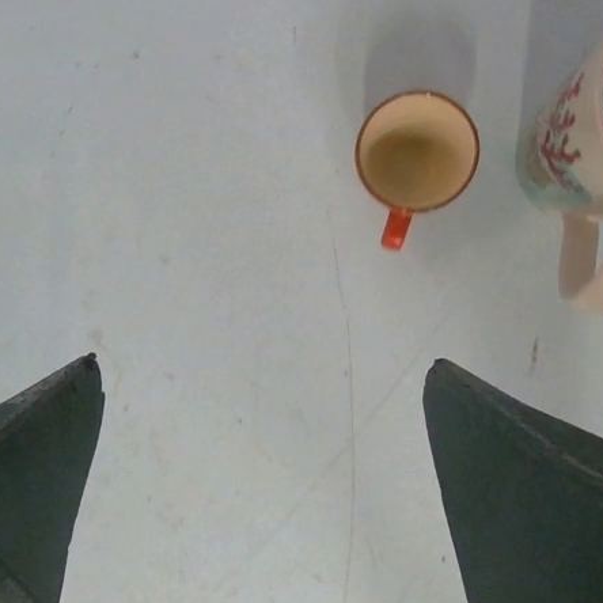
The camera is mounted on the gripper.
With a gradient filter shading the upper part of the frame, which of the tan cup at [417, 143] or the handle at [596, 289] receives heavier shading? The tan cup.
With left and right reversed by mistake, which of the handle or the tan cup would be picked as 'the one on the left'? The handle.
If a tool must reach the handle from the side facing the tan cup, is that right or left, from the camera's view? Left.
